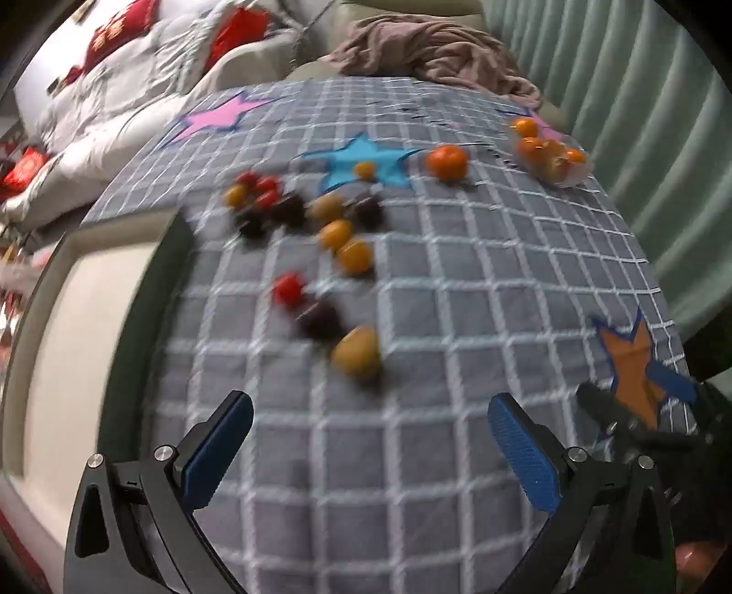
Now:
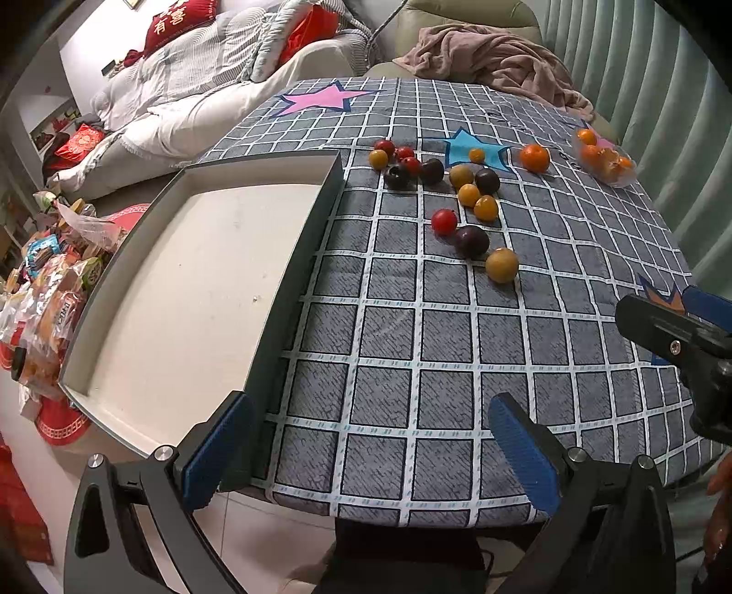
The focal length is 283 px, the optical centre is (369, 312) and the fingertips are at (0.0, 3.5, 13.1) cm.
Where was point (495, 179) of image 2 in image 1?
[376, 207]
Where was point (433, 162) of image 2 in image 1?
[290, 196]
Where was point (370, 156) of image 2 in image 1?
[227, 196]
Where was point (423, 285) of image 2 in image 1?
[258, 386]
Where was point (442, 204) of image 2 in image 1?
[299, 257]
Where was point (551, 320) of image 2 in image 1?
[434, 427]
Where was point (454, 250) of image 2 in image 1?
[303, 329]
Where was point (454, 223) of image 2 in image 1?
[301, 291]
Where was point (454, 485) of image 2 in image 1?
out of view
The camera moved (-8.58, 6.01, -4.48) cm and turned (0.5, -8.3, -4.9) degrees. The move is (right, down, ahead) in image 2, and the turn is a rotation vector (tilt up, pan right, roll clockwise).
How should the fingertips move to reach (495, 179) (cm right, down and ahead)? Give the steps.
Same point in image 1: (376, 207)
Lens distortion: too large to triangulate
Estimated depth: about 24.2 cm
Right of the camera: about 12.7 cm
Down from the camera: about -13.4 cm
From the fingertips = (right, down, depth) - fingertips = (12.7, -13.4, 24.2) - (0.0, 3.5, 13.1) = (12.7, -16.9, 11.1) cm
Between the fingers? no
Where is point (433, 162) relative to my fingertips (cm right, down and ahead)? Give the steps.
Same point in image 1: (290, 196)
Lens distortion: too large to triangulate
Estimated depth: about 24.7 cm
Right of the camera: about 6.3 cm
Down from the camera: about -14.9 cm
From the fingertips = (right, down, depth) - fingertips = (6.3, -14.9, 24.7) - (0.0, 3.5, 13.1) = (6.3, -18.4, 11.6) cm
Between the fingers? no
